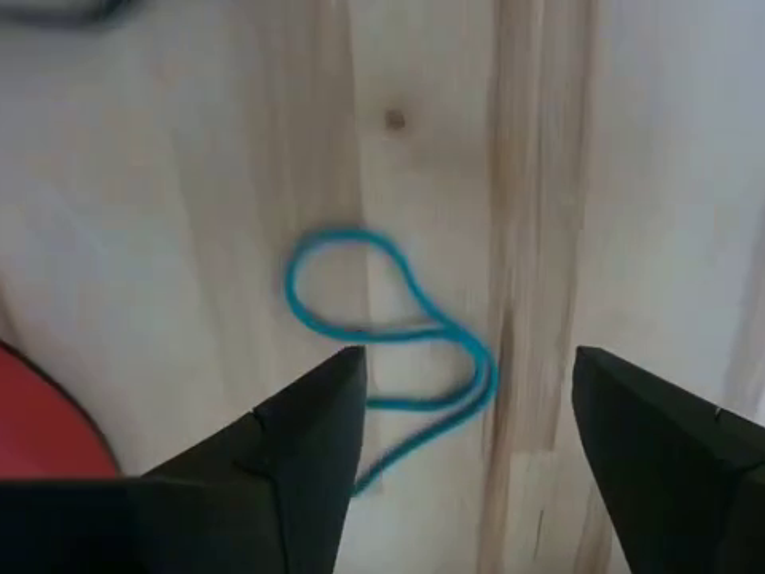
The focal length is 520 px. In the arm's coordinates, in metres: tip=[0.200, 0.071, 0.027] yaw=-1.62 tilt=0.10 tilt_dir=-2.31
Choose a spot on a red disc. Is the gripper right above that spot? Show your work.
Red disc: pixel (10, 429)
Spot straight below the gripper: (458, 296)
Gap right in the picture ≈ -0.115 m
Gap up in the picture ≈ -0.025 m
Picture right, in the arm's axes = (cos(yaw), sin(yaw)) = (cos(-1.62), sin(-1.62)) = (-0.049, -0.999)
Picture up, in the arm's axes = (-sin(yaw), cos(yaw)) = (0.999, -0.049)
Move = gap right × picture right + gap up × picture up = -0.115 × (-0.049, -0.999) + (-0.025) × (0.999, -0.049) = (-0.019, 0.116) m
Target = tip + move = (0.200, 0.071) + (-0.019, 0.116) = (0.181, 0.187) m
Length of the move = √((-0.019)² + 0.116²) = 0.118 m
Lined up (within 0.02 m)? 0.118 ≥ 0.02, so no
